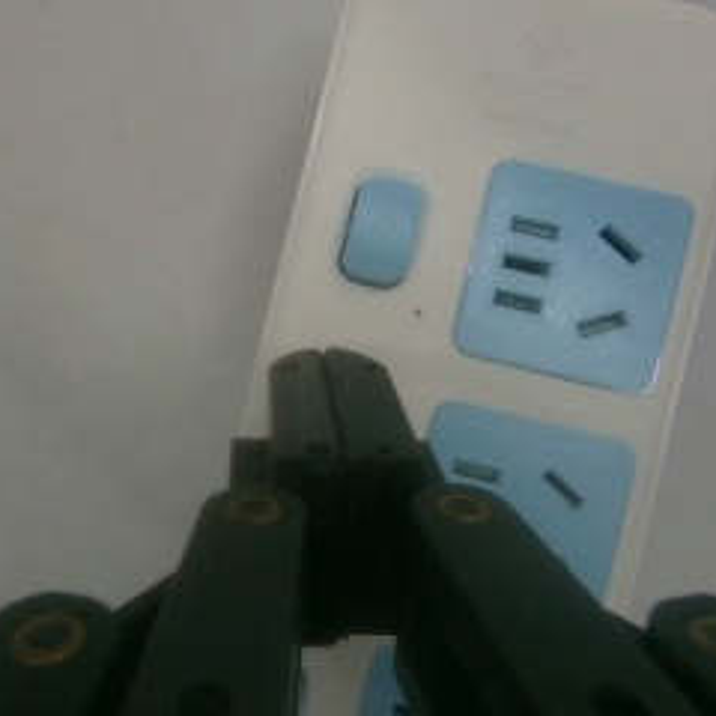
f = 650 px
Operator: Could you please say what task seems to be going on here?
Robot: The gripper seems to be reaching toward the power strip, perhaps to press its switch.
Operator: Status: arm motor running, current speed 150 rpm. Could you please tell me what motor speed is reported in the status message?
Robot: The reported motor speed is 150 rpm.
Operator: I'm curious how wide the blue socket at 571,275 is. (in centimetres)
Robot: 3.4 cm
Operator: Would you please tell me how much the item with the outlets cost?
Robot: I can't tell from the photo.
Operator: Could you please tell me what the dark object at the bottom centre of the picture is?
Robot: It is a dark gripper with its two jaws held together.
